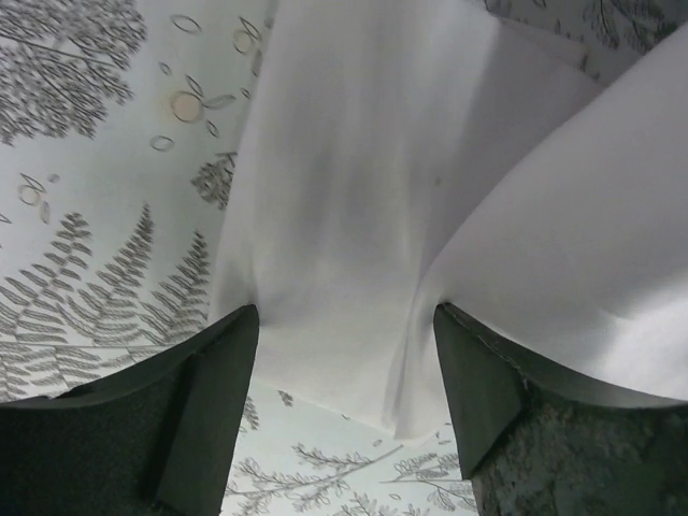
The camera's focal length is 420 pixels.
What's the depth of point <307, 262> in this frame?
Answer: 14.6 cm
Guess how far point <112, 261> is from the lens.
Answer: 14.1 cm
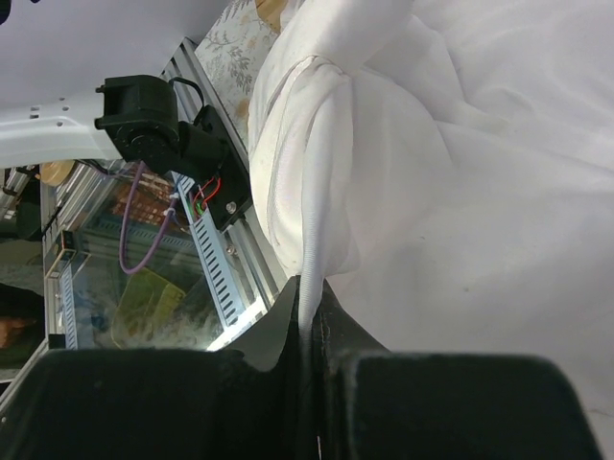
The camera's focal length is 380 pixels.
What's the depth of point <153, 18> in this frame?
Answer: 61.9 cm
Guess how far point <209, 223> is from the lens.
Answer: 48.6 cm
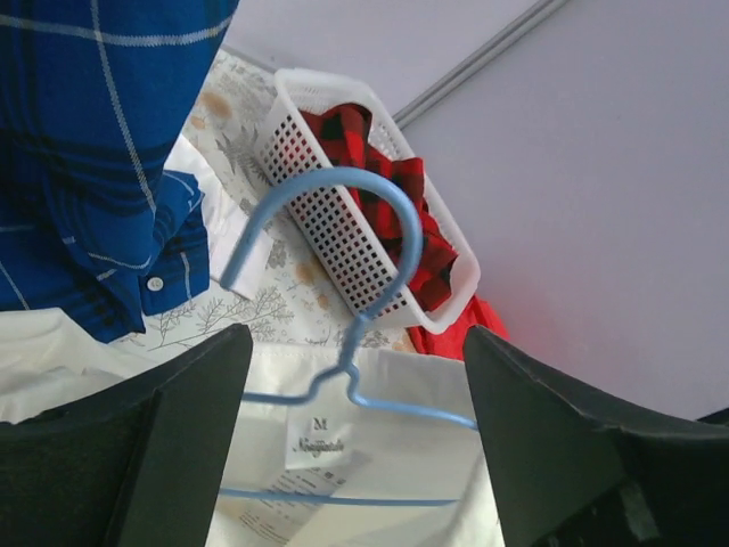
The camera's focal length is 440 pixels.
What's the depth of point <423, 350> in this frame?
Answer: 64.5 cm
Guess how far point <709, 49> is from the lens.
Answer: 68.5 cm
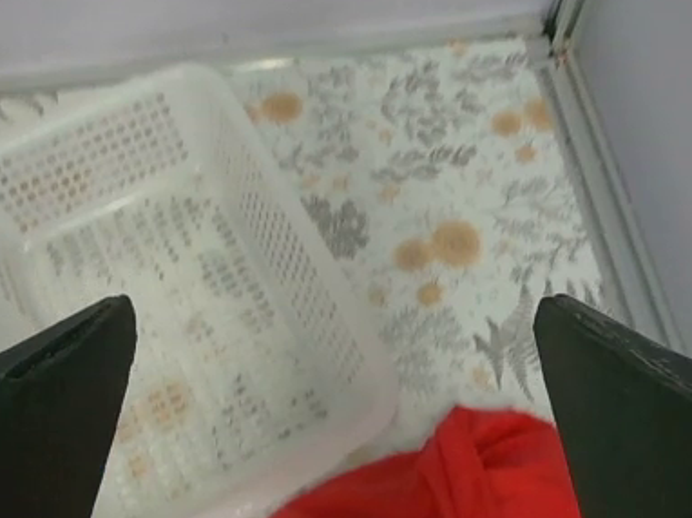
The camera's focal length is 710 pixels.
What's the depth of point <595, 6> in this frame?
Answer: 69.4 cm
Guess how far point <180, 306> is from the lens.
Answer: 61.5 cm
